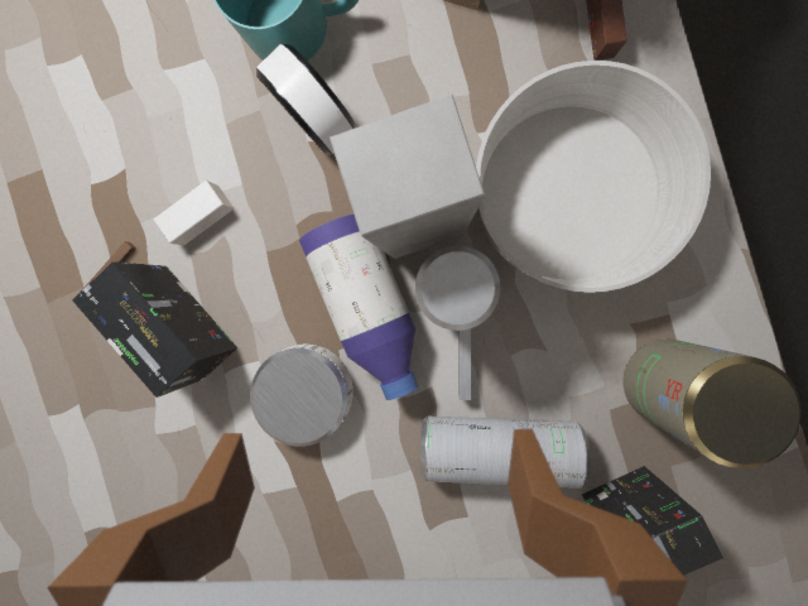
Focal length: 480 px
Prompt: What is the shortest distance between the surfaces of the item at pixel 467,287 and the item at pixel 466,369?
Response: About 0.008 m.

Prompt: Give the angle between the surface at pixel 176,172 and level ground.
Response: About 0 degrees.

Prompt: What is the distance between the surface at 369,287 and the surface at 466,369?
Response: About 0.112 m.

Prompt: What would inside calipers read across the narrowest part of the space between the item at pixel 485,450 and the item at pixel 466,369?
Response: About 0.015 m.

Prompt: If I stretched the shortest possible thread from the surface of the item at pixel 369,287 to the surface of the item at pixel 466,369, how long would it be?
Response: About 0.036 m.

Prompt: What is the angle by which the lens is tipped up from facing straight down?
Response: About 4 degrees.

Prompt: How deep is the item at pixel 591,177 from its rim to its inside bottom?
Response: About 0.061 m.

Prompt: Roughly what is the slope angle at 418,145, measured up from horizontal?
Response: About 0 degrees.

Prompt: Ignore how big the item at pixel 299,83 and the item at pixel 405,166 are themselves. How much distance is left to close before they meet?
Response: About 0.048 m.

